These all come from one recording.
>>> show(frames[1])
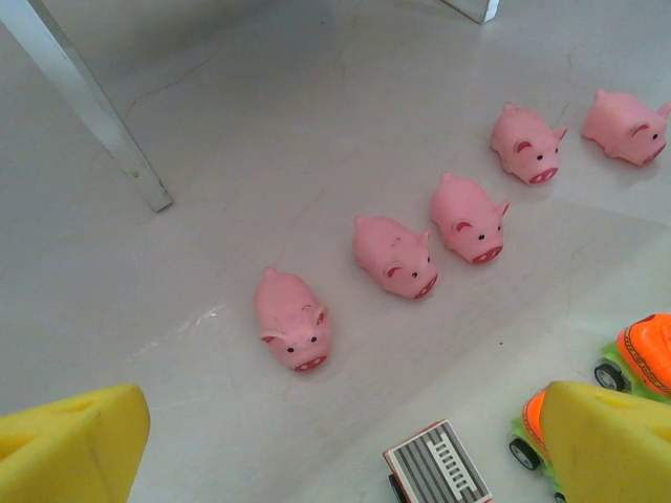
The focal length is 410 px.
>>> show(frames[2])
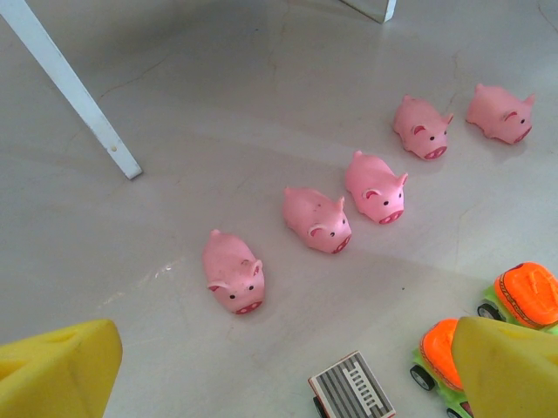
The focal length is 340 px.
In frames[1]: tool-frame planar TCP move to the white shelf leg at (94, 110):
Left 11.4 centimeters, up 4.9 centimeters.
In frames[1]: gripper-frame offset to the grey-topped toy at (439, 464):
Right 3.5 centimeters, down 5.9 centimeters, forward 2.9 centimeters.
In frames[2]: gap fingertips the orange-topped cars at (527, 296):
14.1 centimeters.
